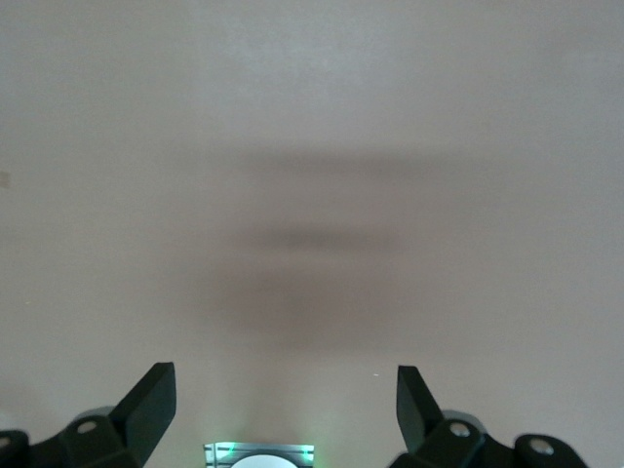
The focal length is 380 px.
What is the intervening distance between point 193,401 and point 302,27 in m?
0.599

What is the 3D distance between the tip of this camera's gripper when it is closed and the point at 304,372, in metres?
0.487

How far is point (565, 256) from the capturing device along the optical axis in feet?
1.810

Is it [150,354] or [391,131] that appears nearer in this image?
[391,131]

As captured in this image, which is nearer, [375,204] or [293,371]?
[375,204]

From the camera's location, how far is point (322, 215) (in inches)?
20.86

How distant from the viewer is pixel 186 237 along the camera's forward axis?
21.29 inches

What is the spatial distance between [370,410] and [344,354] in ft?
0.418

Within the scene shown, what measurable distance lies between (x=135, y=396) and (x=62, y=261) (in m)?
0.535

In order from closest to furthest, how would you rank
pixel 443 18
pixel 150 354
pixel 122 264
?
pixel 443 18
pixel 122 264
pixel 150 354

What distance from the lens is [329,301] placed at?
57.7cm

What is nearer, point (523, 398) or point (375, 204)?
point (375, 204)

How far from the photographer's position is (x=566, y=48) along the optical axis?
457 mm

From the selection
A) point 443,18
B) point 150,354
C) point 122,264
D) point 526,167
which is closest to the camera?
point 443,18

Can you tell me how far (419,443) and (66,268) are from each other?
59.8 cm

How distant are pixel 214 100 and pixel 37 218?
0.311 m

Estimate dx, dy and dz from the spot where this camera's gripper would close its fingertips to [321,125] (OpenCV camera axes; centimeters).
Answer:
(2.0, -20.3, 32.5)

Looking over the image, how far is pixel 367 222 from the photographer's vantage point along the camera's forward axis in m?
0.533

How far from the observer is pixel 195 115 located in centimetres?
48.4

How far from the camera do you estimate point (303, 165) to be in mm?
506

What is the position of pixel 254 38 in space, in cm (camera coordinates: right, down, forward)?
(-7.2, -23.9, 45.4)

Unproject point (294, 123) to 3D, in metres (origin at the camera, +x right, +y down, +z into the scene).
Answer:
(-0.025, -0.145, 0.487)

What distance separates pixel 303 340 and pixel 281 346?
3.8 cm

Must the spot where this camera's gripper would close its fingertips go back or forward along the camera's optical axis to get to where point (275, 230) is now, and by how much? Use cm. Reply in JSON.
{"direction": "forward", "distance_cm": 37.3}

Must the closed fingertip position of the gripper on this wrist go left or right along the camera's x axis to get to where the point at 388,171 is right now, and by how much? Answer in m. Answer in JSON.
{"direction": "right", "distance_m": 0.111}

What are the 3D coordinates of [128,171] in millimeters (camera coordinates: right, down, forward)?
(-252, -87, 509)

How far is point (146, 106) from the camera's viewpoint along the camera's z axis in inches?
18.92
